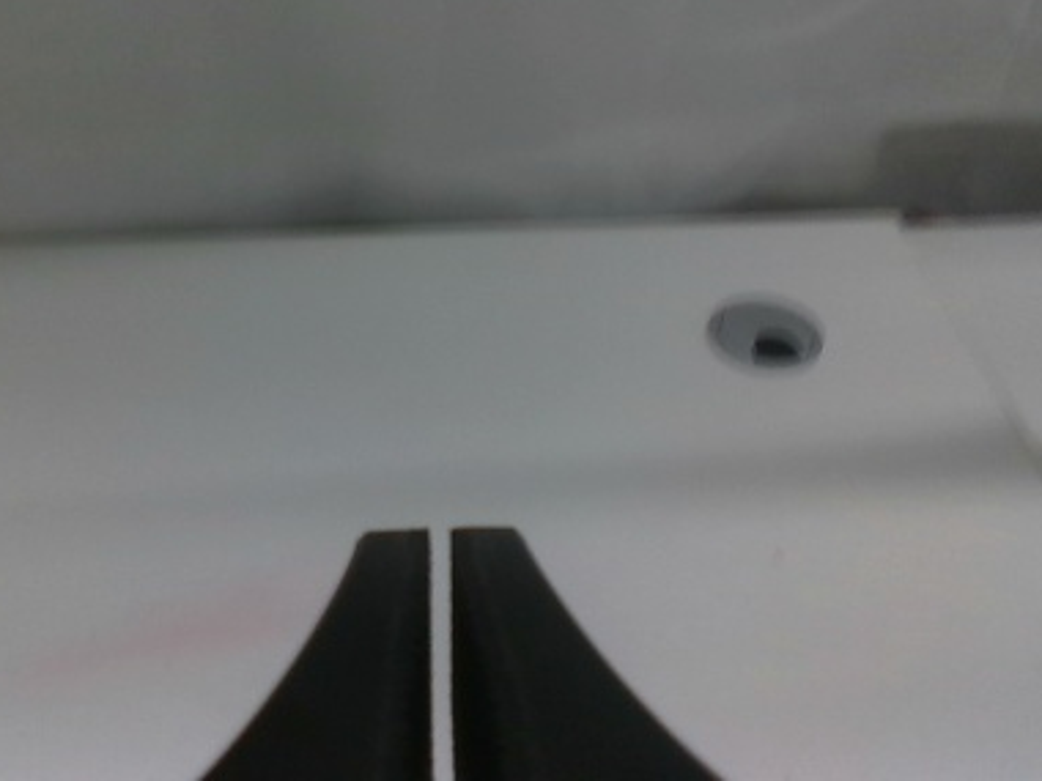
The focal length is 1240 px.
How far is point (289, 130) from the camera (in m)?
0.687
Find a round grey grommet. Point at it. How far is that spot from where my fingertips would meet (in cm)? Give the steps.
Where the fingertips would meet: at (460, 628), depth ~ 11.9 cm
Round grey grommet: at (766, 332), depth ~ 63.7 cm
Forward = object depth - fingertip depth = 63.7 - 11.9 = 51.8 cm
Right of the fingertips ~ 18.9 cm
Down from the fingertips ~ -1.2 cm
Distance = sqrt(forward**2 + right**2 + down**2) = sqrt(51.8**2 + 18.9**2 + (-1.2)**2) = 55.2 cm
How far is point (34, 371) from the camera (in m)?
0.622
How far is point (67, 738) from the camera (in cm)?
46.2
